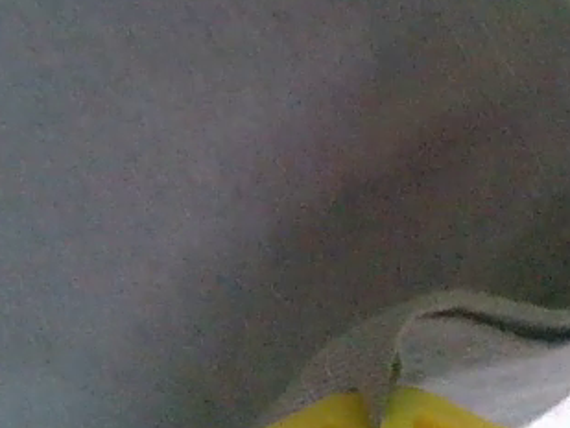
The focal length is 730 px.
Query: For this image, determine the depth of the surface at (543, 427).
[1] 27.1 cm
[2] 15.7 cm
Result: 2
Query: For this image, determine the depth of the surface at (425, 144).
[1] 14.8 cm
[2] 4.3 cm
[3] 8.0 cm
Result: 1
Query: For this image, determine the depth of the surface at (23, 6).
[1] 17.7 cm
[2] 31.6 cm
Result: 1
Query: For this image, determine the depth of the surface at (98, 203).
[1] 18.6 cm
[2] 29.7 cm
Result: 1
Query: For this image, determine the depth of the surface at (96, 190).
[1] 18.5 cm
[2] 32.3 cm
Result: 1
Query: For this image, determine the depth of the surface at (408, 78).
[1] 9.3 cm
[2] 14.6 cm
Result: 2
